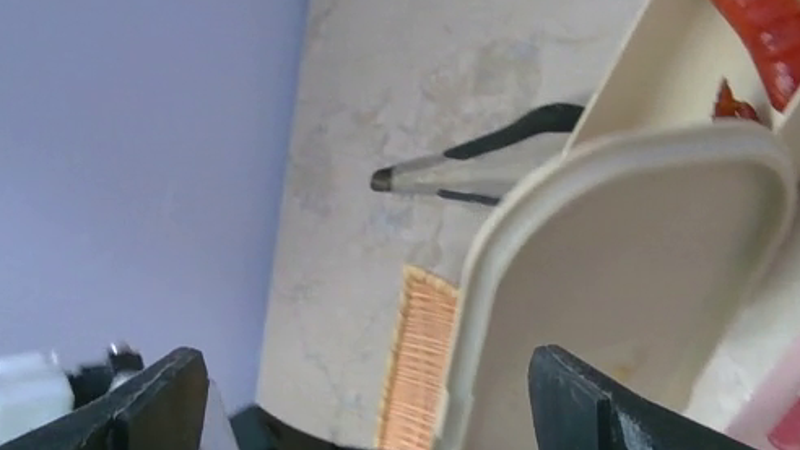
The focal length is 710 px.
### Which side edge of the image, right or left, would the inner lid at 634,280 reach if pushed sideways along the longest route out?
left

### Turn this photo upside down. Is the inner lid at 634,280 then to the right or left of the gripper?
left

